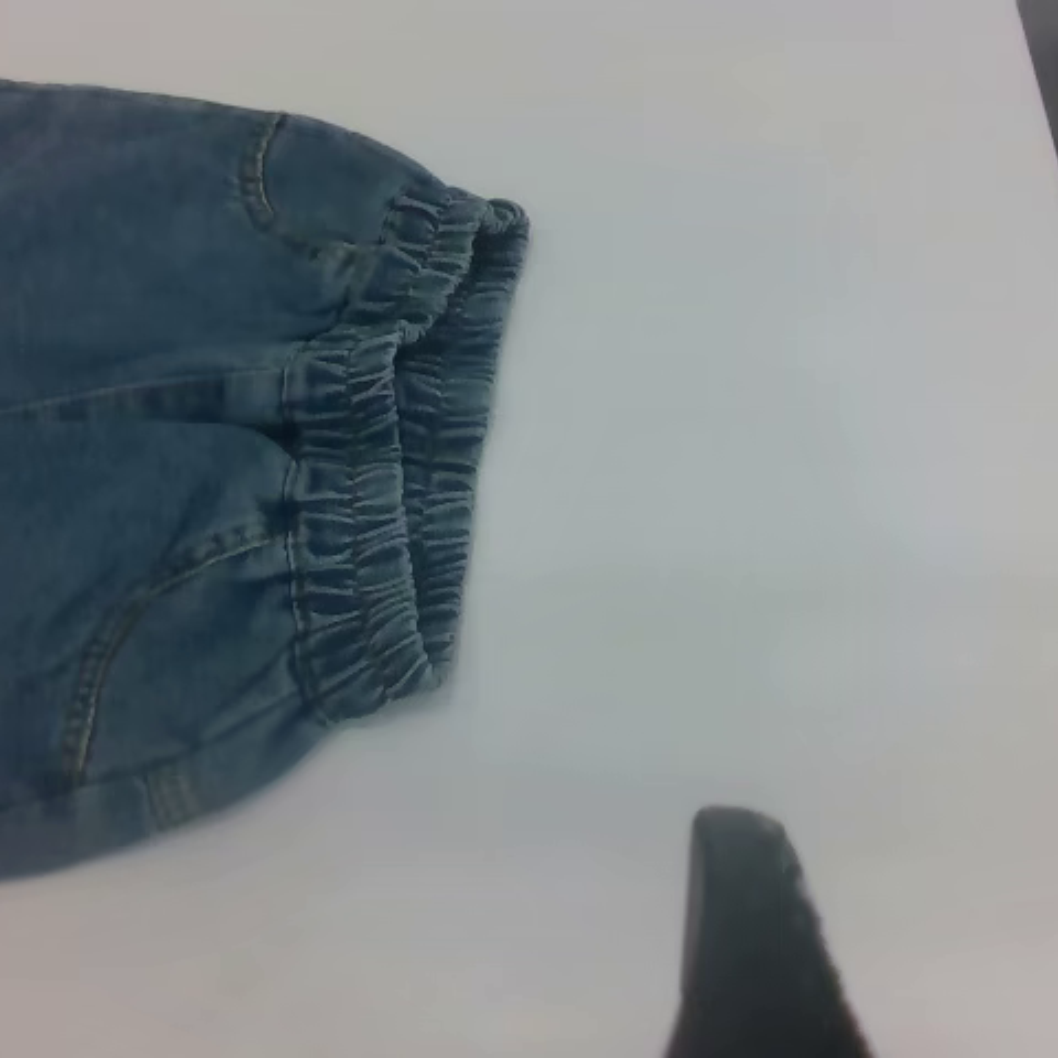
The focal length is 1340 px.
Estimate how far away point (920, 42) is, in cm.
62.6
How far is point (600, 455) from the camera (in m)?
0.516
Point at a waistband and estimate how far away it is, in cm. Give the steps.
Location: (382, 474)
Edge pixels: (301, 438), (477, 470)
Size in the image = sqrt((477 - 301)^2 + (470 - 438)^2) = 179 px
Physical size: about 6.8 cm
Depth = focal length * physical size / size in the image = 1340 * 6.8 / 179 = 50.9 cm
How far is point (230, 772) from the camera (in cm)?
44.7
